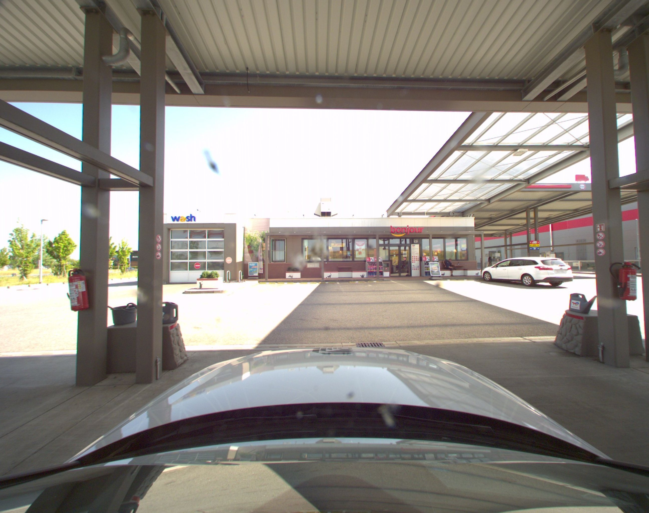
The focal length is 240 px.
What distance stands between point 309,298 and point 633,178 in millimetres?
8347

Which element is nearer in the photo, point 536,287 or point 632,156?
point 632,156

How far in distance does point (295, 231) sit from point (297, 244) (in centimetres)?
98

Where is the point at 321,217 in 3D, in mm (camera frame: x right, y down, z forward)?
(-530, -2705, 17666)

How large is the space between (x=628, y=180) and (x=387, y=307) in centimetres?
552

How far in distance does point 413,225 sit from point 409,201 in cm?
321

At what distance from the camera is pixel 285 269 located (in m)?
17.5

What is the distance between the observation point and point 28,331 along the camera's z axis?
5338 mm

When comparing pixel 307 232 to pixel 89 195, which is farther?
pixel 307 232

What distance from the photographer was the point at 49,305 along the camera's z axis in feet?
27.8

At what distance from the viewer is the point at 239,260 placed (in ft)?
54.1

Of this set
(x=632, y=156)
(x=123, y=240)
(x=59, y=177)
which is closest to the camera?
(x=59, y=177)

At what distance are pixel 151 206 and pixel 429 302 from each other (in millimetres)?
8096

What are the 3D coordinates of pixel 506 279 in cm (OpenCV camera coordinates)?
(996, 133, 1362)

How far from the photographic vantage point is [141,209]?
3.13 metres

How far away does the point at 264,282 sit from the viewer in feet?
49.3

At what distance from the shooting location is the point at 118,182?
124 inches

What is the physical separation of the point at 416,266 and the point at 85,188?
17758 mm

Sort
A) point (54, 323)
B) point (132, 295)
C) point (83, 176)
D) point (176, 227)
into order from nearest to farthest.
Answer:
point (83, 176) < point (54, 323) < point (132, 295) < point (176, 227)

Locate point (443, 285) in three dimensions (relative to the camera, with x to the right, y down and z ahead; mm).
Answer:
(6144, 1601, 13012)

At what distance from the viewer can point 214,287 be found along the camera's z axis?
11328mm

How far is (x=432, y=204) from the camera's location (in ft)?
59.8

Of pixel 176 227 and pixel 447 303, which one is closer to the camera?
pixel 447 303
